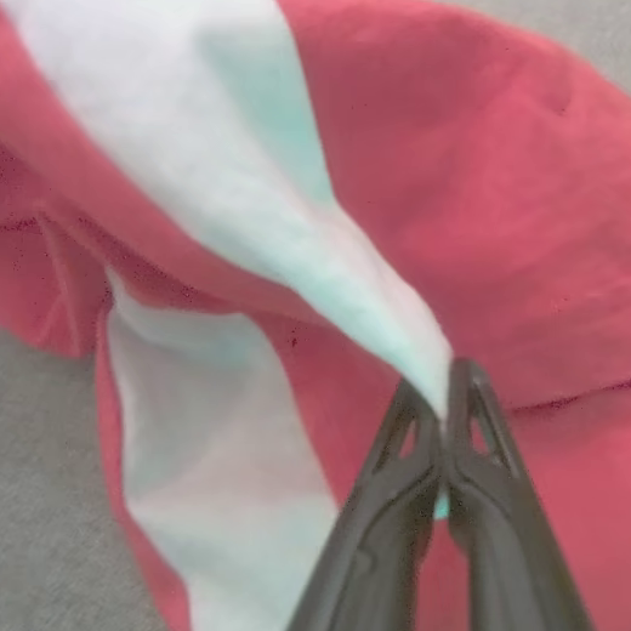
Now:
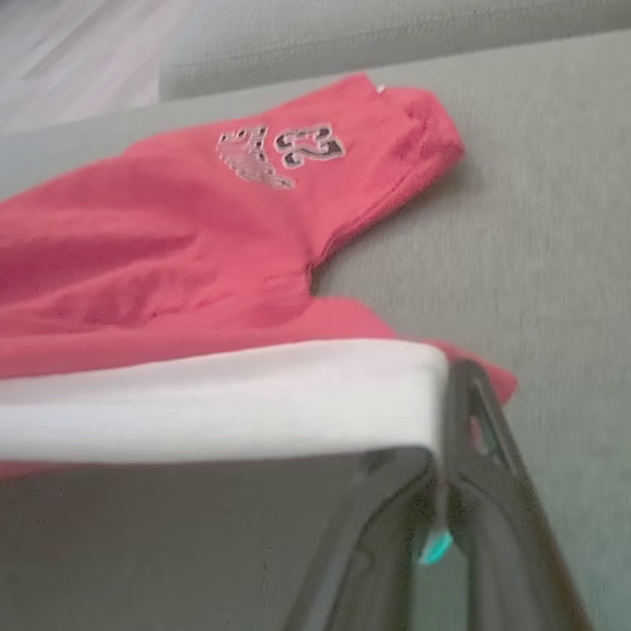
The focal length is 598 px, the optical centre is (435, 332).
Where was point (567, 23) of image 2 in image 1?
out of view
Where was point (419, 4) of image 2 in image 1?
out of view
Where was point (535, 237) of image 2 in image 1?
out of view
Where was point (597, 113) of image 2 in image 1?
out of view
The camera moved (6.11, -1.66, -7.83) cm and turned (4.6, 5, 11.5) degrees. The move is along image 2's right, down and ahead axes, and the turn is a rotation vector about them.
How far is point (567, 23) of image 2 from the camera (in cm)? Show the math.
In image 1: out of view, so can't triangulate
Depth by eye ≈ 54.0 cm
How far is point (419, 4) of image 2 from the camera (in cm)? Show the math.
In image 1: out of view, so can't triangulate
Depth by eye ≈ 56.0 cm
